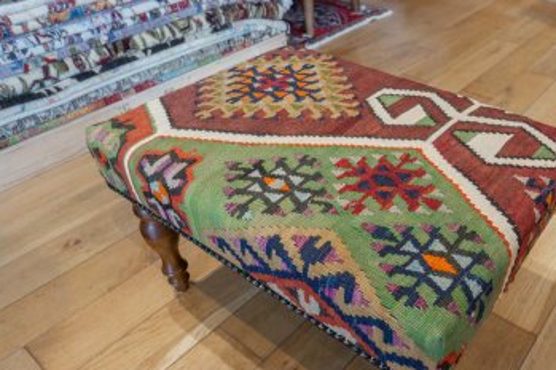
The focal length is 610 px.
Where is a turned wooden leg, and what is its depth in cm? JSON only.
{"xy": [164, 247], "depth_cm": 95.2}
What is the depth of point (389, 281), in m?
0.657
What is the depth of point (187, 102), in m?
0.922
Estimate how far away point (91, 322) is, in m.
0.987
